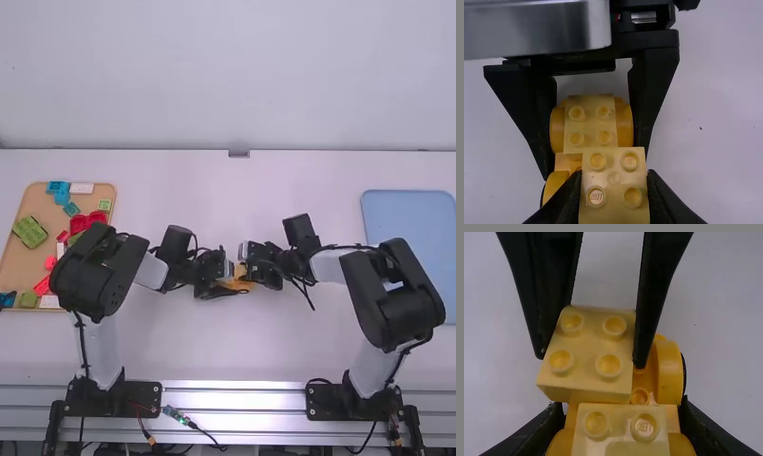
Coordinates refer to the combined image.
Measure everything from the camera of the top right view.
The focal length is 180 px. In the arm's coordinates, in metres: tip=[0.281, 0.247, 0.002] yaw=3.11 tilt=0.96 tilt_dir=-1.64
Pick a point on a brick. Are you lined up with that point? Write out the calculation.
Brick: at (613, 179)
Spot straight below the gripper: (615, 181)
Offset right in the picture ≈ -0.001 m
Offset up in the picture ≈ 0.000 m
Picture right, in the arm's axes = (cos(yaw), sin(yaw)) = (cos(3.11), sin(3.11)) = (-1.000, 0.032)
Picture up, in the arm's axes = (-sin(yaw), cos(yaw)) = (-0.032, -1.000)
Move = offset right × picture right + offset up × picture up = -0.001 × (-1.000, 0.032) + 0.000 × (-0.032, -1.000) = (0.001, 0.000) m
New position = tip + move = (0.281, 0.247) + (0.001, 0.000) = (0.282, 0.247) m
Distance to move = √(0.001² + 0.000²) = 0.001 m
Lined up (within 0.02 m)? 0.001 < 0.02, so yes
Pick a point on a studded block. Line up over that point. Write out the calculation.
Studded block: at (590, 122)
Spot straight below the gripper: (615, 181)
Offset right in the picture ≈ -0.014 m
Offset up in the picture ≈ 0.035 m
Picture right, in the arm's axes = (cos(yaw), sin(yaw)) = (cos(3.11), sin(3.11)) = (-1.000, 0.032)
Picture up, in the arm's axes = (-sin(yaw), cos(yaw)) = (-0.032, -1.000)
Move = offset right × picture right + offset up × picture up = -0.014 × (-1.000, 0.032) + 0.035 × (-0.032, -1.000) = (0.013, -0.035) m
New position = tip + move = (0.281, 0.247) + (0.013, -0.035) = (0.294, 0.212) m
Distance to move = √(0.013² + (-0.035)²) = 0.037 m
Already lined up (within 0.02 m)? 0.037 ≥ 0.02, so no
